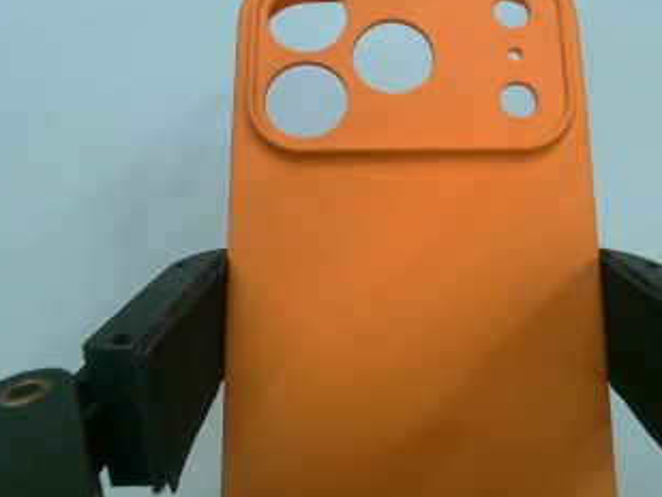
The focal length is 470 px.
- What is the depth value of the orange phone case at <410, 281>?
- The depth is 8 cm.
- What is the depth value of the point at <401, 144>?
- The depth is 9 cm.
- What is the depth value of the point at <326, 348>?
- The depth is 8 cm.
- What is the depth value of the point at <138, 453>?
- The depth is 6 cm.
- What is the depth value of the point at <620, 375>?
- The depth is 8 cm.
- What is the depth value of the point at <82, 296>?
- The depth is 18 cm.
